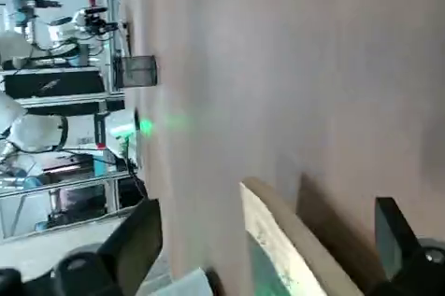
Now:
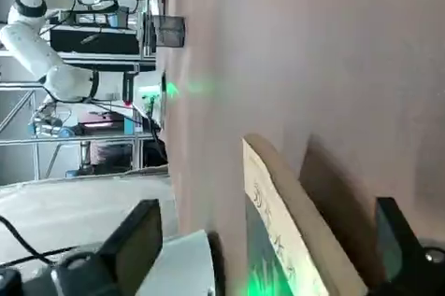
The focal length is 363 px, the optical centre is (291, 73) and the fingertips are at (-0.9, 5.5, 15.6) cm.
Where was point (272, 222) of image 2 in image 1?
[278, 257]
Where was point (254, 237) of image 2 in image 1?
[263, 272]
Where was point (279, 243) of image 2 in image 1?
[288, 276]
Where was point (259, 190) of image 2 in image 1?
[262, 229]
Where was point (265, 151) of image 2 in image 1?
[264, 192]
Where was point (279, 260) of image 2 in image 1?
[289, 291]
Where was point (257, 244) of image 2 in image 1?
[266, 278]
